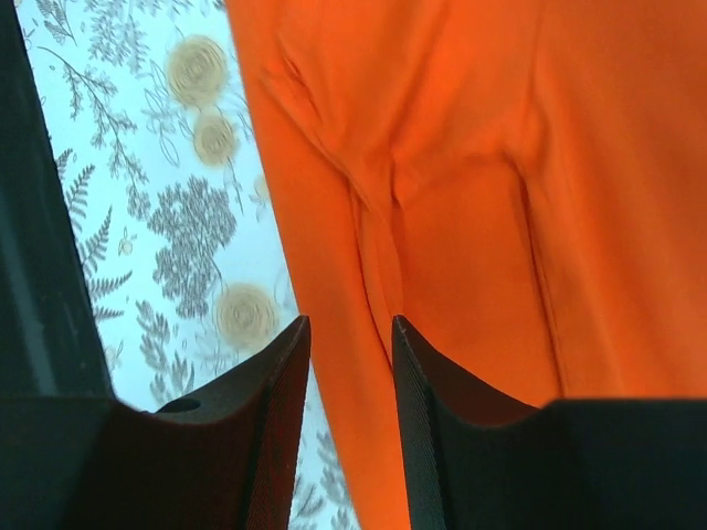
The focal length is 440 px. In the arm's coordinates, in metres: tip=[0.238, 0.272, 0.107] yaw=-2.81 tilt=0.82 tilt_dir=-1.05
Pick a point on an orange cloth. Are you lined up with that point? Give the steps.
Orange cloth: pixel (487, 166)
Where the gripper would land if lowered straight down: (380, 298)
Offset right in the picture ≈ 0.052 m
Offset up in the picture ≈ 0.067 m
Picture right, in the arm's axes = (cos(yaw), sin(yaw)) = (cos(-2.81), sin(-2.81)) = (-0.946, -0.326)
Picture up, in the arm's axes = (-sin(yaw), cos(yaw)) = (0.326, -0.946)
Move = offset right * picture right + offset up * picture up = 0.052 * (-0.946, -0.326) + 0.067 * (0.326, -0.946) = (-0.027, -0.080) m
Target = tip + move = (0.238, 0.272) + (-0.027, -0.080) = (0.211, 0.192) m
Distance to move = sqrt((-0.027)^2 + (-0.080)^2) = 0.084 m
Lined up (within 0.02 m)? 0.084 >= 0.02, so no
